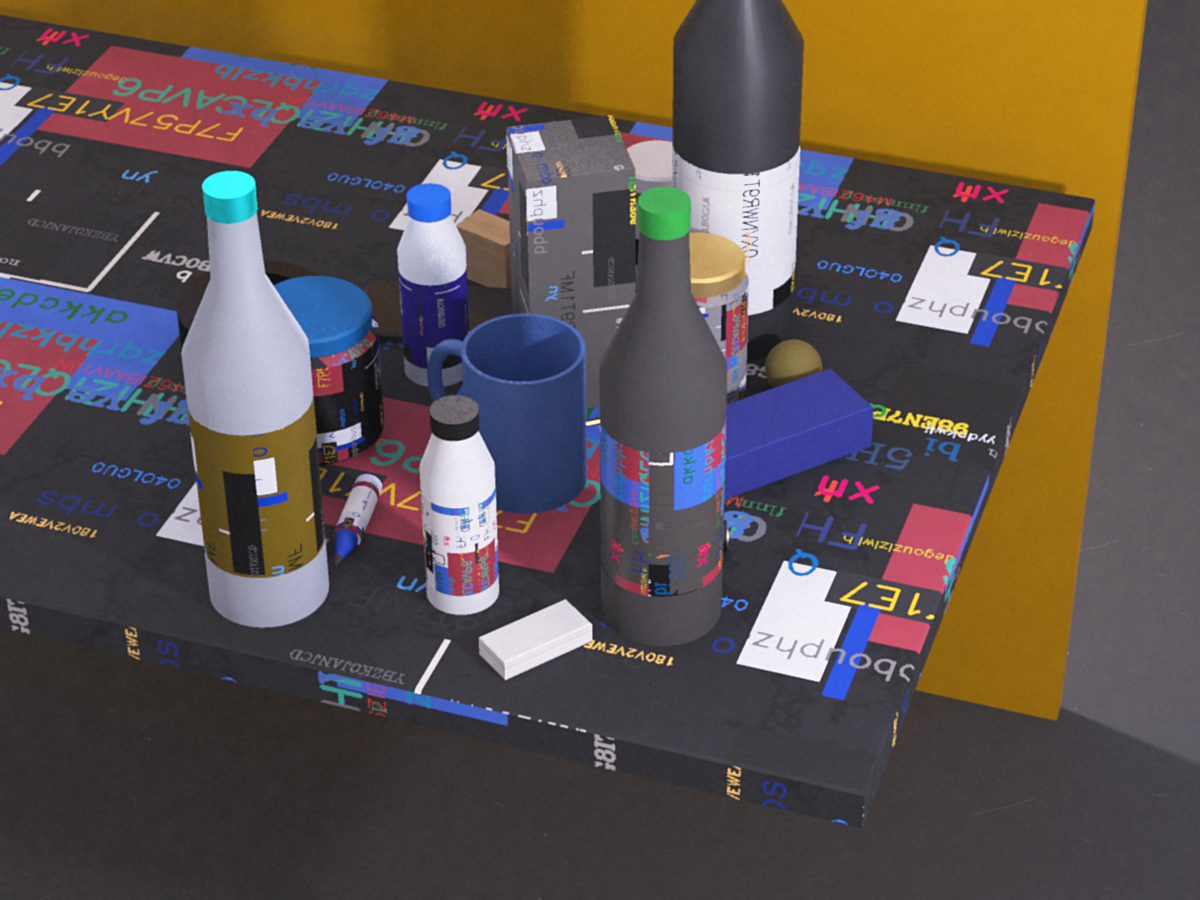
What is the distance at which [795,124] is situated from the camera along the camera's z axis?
190.0 centimetres

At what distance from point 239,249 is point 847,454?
1.584 feet

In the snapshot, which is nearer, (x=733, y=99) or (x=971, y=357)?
(x=733, y=99)

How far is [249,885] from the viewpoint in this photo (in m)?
2.41

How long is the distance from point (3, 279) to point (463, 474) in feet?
1.76

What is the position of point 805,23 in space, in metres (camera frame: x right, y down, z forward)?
(0.164, -0.341, 2.240)

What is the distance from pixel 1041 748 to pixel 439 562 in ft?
3.15

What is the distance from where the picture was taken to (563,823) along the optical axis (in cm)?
247.1

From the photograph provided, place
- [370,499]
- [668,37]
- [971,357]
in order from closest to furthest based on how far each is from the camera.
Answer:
[370,499], [971,357], [668,37]

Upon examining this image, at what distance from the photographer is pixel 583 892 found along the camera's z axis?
2.40 metres

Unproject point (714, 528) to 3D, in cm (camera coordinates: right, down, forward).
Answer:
(7.0, 4.8, 170.9)

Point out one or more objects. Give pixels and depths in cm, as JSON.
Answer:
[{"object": "mug", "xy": [526, 413], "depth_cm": 180.3}]

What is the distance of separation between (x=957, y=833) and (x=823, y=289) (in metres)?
0.62

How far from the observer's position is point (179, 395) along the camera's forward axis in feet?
6.44

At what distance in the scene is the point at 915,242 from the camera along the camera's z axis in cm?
211.4

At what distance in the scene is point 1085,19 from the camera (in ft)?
7.08

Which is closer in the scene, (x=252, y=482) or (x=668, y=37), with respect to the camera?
(x=252, y=482)

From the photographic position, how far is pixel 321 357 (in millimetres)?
1844
